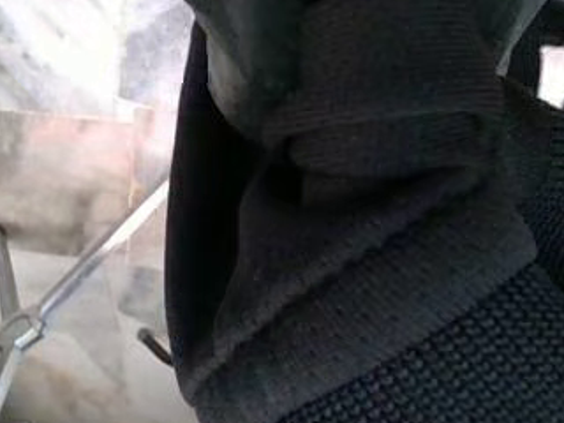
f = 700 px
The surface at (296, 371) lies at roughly 0.068 metres from the camera.
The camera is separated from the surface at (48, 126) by 1.083 metres.
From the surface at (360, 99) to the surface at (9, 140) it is 1.140 metres.
